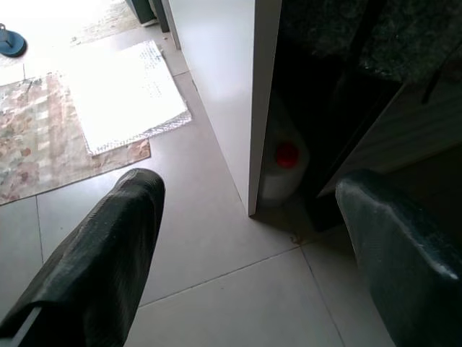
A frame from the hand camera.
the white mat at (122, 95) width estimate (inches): 11.7
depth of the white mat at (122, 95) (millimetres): 858
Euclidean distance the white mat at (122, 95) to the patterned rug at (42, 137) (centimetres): 25.3
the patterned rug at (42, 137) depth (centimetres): 82.3
